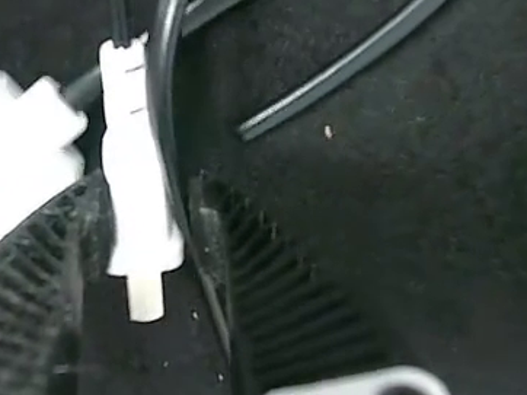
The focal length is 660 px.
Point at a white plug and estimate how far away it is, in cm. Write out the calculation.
Pixel: (149, 239)
Edges: (133, 41), (149, 321)
Size in pixels = sqrt((149 - 133)^2 + (321 - 41)^2) = 280 px
True size: about 5.2 cm
Depth = focal length * true size / size in pixels = 660 * 5.2 / 280 = 12.3 cm
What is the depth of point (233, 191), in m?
0.12
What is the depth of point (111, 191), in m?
0.12
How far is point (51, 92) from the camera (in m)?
0.12
